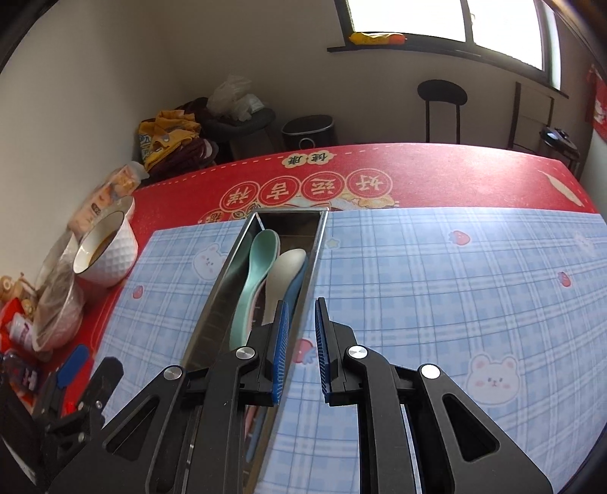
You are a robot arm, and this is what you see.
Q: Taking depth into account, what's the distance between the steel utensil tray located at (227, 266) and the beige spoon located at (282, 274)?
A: 6 centimetres
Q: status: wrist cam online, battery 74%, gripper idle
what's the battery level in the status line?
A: 74%
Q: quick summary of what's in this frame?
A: A black gripper is over a table with a red cloth and a blue plaid cover, with a long metal tray of spoons in front, bowls on the left, and chairs and a window behind.
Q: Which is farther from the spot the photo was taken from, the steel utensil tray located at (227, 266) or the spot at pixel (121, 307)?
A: the spot at pixel (121, 307)
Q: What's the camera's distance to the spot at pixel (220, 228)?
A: 34 centimetres
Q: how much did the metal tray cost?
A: Can't tell the tray's price from a photo.
